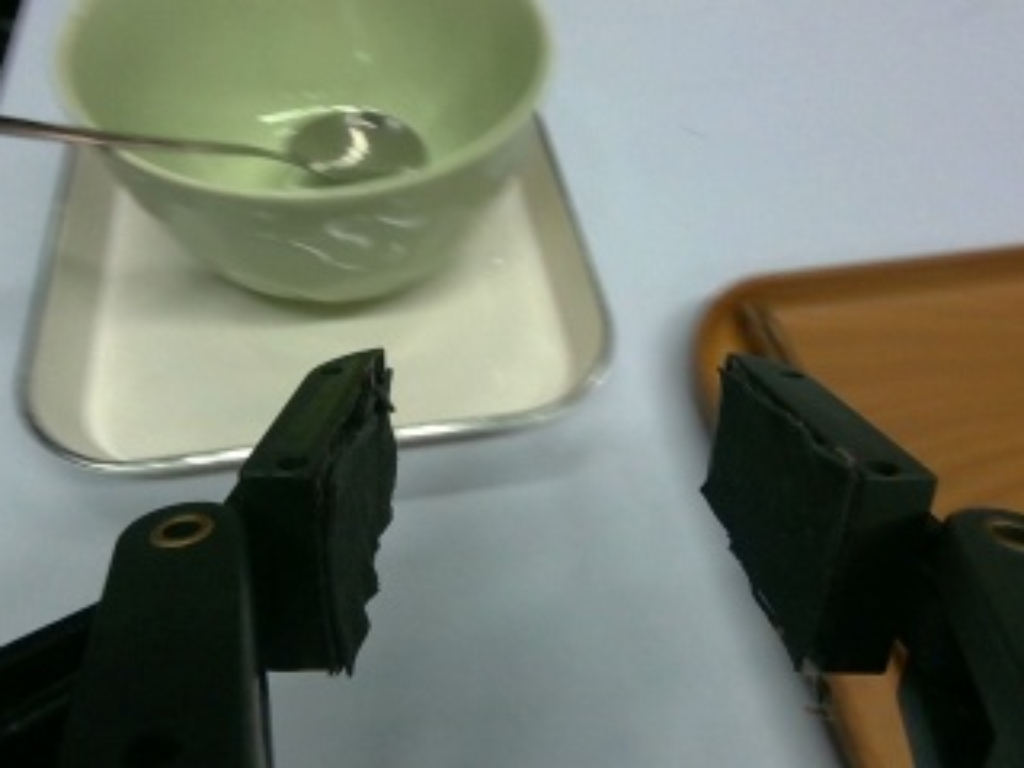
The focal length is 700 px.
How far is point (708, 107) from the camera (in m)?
0.277
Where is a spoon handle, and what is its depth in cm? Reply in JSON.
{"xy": [68, 132], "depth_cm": 13.8}
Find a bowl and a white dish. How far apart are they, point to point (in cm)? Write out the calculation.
Bowl: at (203, 68), depth ≈ 20.8 cm
White dish: at (171, 360), depth ≈ 19.4 cm
Gap across the image ≈ 8.8 cm
Depth gap = 20.8 - 19.4 = 1.4 cm
Total distance = √(gap across the image² + depth gap²) = √(8.8² + 1.4²) = 8.9 cm
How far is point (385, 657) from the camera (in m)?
0.157
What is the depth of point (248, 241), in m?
0.156
